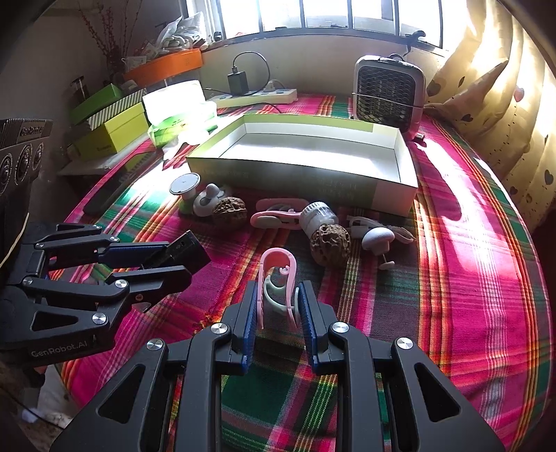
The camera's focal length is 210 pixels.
1. How far away from the viewer does the white jar @ [318, 215] sit?
Options: 154 millimetres | 270 millimetres
154 millimetres
2. Need depth of pixel [184, 167] from the camera.
Options: 61 millimetres | 280 millimetres | 131 millimetres | 600 millimetres
280 millimetres
3. What depth does the camera see pixel [264, 214] at?
Options: 50 millimetres | 171 millimetres | 114 millimetres | 76 millimetres
171 millimetres
4. How far is the pink clip @ [277, 258] from me, looking through this camera?
Options: 125 millimetres | 68 millimetres
125 millimetres
5. is pixel [417, 101] further away than 470 millimetres from cam
Options: Yes | No
No
6. what depth is the small heater @ [388, 91] at
Options: 451 millimetres | 231 millimetres | 60 millimetres | 118 millimetres
231 millimetres
